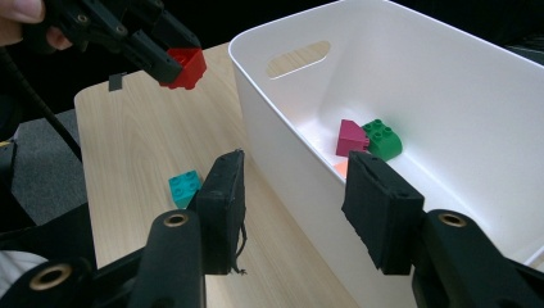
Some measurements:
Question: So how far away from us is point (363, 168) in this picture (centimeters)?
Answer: 8.7cm or so.

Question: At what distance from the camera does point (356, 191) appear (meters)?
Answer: I'd estimate 0.092m.

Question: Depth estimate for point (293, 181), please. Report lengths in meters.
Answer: About 0.223m.

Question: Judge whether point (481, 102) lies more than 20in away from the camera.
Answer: Nope.

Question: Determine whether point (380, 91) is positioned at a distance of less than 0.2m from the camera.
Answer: Nope.

